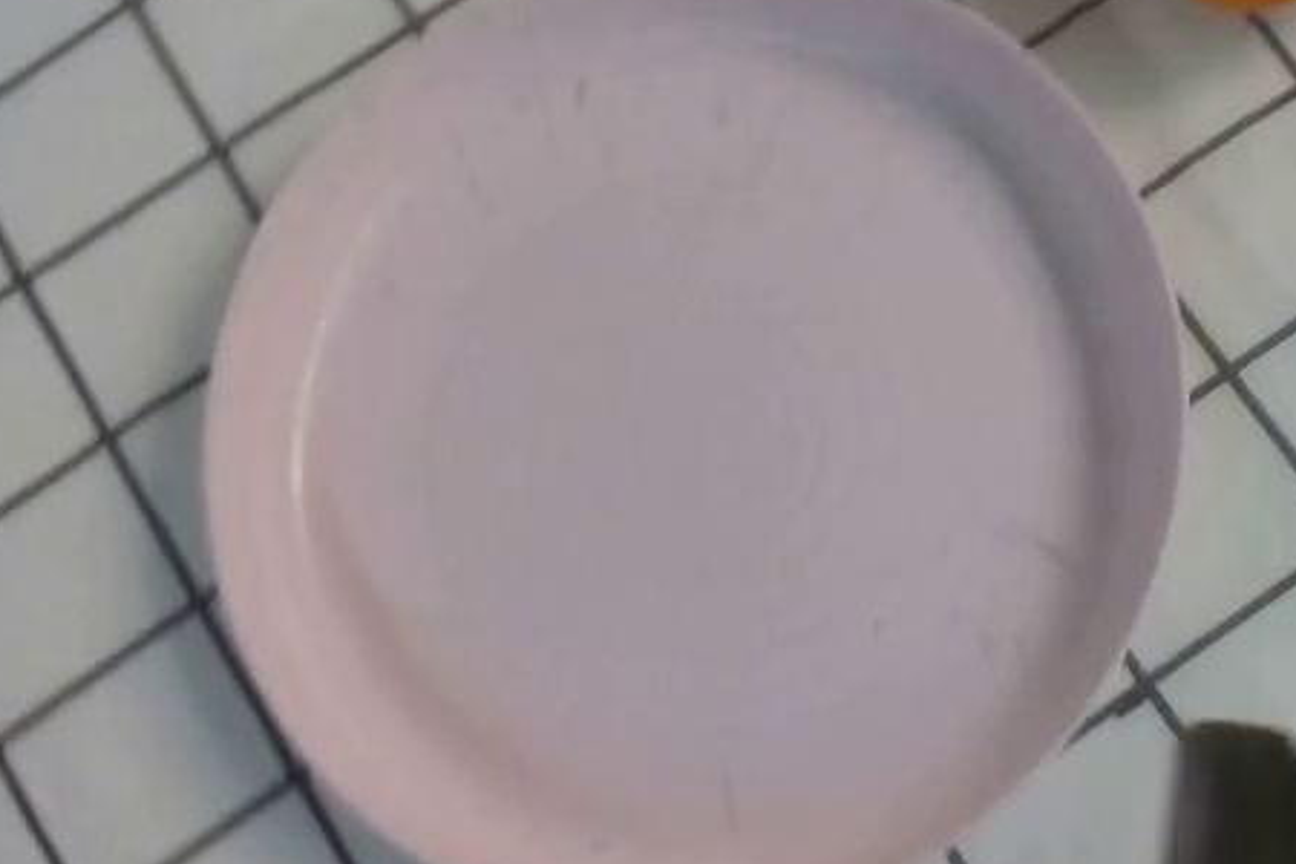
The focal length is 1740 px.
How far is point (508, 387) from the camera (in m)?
0.354
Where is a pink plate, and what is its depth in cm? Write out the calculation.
Position in the image: (701, 384)
Endpoints: (230, 606), (1161, 277)
Span in the image = √((1161 - 230)² + (606 - 277)²) = 987 px
Physical span ≈ 18.7 cm
Depth = focal length · physical span / span in the image = 1740 · 18.7 / 987 = 33.0 cm
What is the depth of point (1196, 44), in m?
0.363
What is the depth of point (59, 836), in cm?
34.5
